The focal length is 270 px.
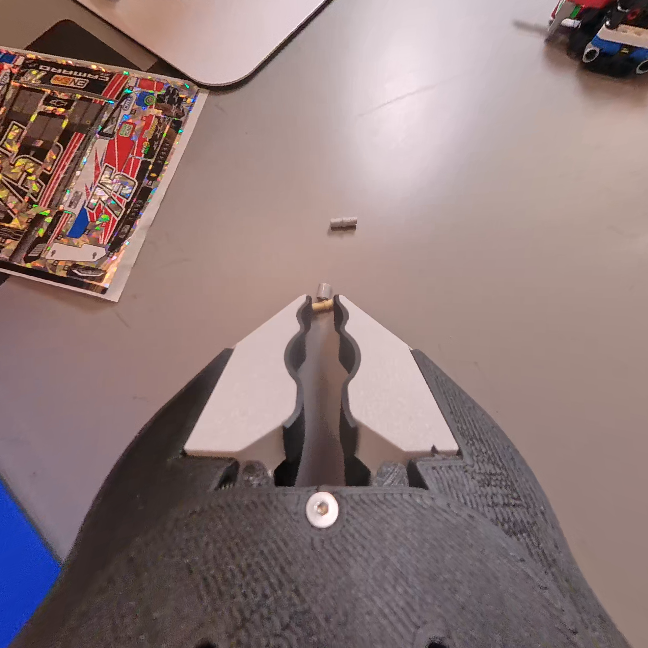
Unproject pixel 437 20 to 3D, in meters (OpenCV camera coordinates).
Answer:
(0.080, -0.215, 0.192)

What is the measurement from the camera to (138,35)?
7.67 inches

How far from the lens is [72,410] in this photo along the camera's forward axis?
149 mm

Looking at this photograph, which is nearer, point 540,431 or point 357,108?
point 540,431

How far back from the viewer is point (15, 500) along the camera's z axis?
14.1 centimetres

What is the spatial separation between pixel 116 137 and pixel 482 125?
0.242m

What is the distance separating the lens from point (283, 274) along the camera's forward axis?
161 mm

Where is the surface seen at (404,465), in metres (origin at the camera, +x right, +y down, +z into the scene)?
(0.019, 0.032, 0.062)

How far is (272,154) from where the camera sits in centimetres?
17.7

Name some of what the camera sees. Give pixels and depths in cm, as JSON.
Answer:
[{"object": "counter", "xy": [456, 210], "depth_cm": 16.4}, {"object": "small tan pin", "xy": [321, 305], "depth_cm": 15.3}]

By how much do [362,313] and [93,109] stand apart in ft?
0.780

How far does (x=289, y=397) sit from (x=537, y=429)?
0.137 metres

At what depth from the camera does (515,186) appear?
0.543ft

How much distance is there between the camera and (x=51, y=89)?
0.193 m

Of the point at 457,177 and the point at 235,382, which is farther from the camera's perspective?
the point at 457,177

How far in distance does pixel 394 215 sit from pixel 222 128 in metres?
0.129

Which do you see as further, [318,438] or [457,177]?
[457,177]

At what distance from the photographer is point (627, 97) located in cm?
17.4
